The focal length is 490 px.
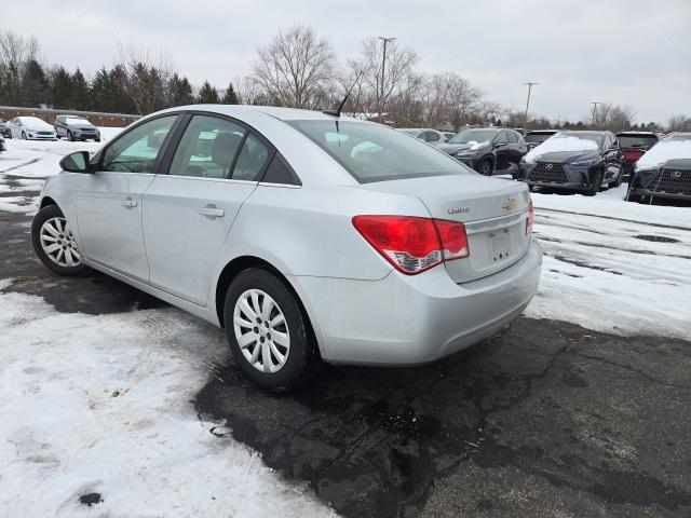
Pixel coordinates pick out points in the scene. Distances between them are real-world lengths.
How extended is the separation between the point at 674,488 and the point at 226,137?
296 cm

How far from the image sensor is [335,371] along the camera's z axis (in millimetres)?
3088

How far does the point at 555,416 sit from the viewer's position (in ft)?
8.79

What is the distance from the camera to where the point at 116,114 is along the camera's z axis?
169 feet

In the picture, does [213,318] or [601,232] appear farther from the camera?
[601,232]

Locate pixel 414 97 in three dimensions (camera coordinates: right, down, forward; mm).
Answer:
(7491, -17637, 53469)

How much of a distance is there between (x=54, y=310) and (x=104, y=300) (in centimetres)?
37

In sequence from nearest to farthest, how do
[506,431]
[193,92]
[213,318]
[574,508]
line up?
1. [574,508]
2. [506,431]
3. [213,318]
4. [193,92]

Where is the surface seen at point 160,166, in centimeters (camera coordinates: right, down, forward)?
(-127, -63, 337)

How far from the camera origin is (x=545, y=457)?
2.33 meters

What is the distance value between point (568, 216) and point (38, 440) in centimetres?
910

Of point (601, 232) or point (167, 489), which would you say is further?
point (601, 232)

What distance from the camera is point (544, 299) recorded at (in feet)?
14.5

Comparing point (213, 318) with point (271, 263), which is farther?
point (213, 318)

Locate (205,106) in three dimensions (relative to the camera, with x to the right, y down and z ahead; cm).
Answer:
(-98, -107, 342)

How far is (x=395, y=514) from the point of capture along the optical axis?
196cm

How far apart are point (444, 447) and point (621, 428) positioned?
3.28 ft

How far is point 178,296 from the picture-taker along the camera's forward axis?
3.25 meters

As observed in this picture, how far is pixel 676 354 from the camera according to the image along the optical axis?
11.4 feet

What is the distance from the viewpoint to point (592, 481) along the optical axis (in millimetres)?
2178

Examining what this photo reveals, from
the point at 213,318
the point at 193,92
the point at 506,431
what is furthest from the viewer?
the point at 193,92

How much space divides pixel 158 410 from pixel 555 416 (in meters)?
2.14

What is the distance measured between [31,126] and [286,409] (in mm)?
31189
